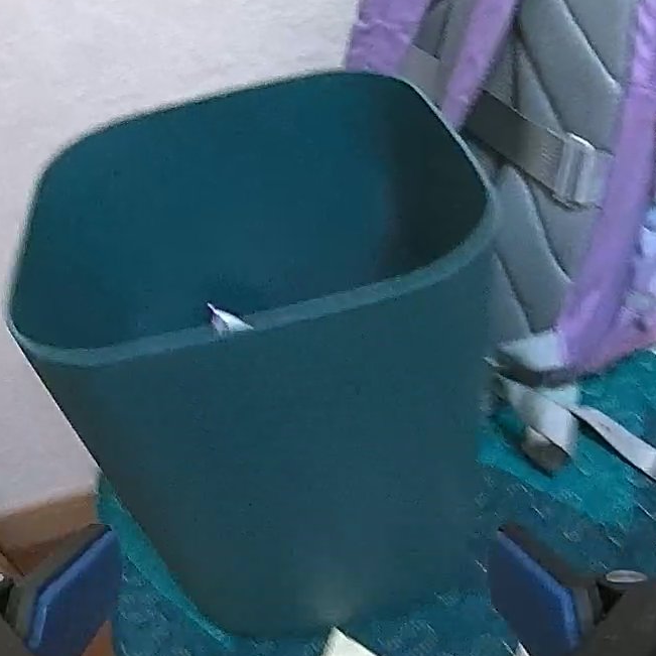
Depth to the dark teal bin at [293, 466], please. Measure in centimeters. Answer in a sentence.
The z-distance from the camera to the dark teal bin at [293, 466] is 35.0 centimeters.
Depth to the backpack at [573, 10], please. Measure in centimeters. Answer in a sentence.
The z-distance from the camera to the backpack at [573, 10] is 42.7 centimeters.
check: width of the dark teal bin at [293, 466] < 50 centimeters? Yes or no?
yes
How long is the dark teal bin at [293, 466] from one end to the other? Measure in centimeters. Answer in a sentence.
The span of the dark teal bin at [293, 466] along its longest direction is 34.8 centimeters.
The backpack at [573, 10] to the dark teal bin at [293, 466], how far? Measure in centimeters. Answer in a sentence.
From the backpack at [573, 10] to the dark teal bin at [293, 466] it is 33.2 centimeters.
